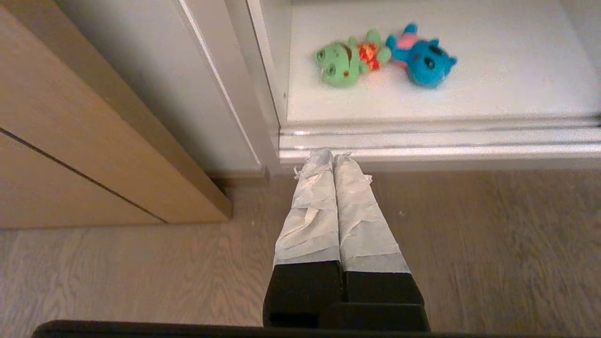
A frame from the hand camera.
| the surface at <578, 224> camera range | 68.9 cm |
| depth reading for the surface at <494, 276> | 65.6 cm |
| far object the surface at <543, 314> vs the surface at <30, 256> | the surface at <30, 256> |
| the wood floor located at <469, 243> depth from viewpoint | 68.9 cm |
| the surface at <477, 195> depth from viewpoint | 73.5 cm |
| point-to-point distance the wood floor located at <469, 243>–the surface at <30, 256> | 107.8 cm |
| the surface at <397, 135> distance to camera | 73.9 cm |
